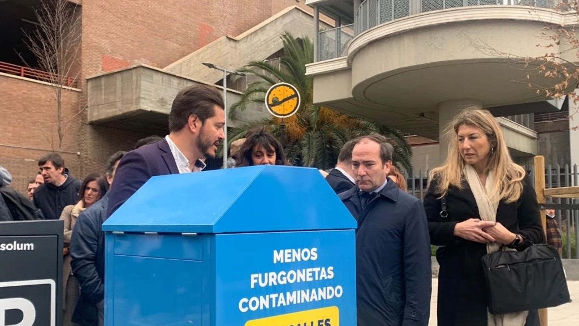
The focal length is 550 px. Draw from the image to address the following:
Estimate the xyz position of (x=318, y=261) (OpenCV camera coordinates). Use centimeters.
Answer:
(9, 31, 171)

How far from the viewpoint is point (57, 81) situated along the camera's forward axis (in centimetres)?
2141

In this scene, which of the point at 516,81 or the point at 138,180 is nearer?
the point at 138,180

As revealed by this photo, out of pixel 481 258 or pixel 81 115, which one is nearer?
pixel 481 258

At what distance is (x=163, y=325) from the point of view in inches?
60.8

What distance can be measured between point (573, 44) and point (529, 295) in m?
10.1

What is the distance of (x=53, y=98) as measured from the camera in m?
21.3

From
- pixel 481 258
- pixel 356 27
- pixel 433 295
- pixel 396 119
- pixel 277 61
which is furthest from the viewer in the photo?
pixel 277 61

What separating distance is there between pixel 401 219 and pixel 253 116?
22506 mm

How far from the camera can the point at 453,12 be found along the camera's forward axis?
1355cm

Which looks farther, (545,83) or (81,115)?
(81,115)

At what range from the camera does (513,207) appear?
302 centimetres

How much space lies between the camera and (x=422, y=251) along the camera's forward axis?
2.90 meters

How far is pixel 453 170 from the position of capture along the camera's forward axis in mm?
3133

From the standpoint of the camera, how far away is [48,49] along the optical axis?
884 inches

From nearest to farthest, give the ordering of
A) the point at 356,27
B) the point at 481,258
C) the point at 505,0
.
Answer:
the point at 481,258
the point at 505,0
the point at 356,27

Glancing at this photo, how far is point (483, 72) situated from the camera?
48.1 ft

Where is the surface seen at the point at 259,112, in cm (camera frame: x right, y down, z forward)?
(-142, -238, 2566)

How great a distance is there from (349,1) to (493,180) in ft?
56.7

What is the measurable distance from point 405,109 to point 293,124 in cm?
412

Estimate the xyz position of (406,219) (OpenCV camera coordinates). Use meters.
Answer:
(0.63, 0.30, 2.94)

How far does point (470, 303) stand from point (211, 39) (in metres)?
26.7

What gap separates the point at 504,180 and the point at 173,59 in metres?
24.8
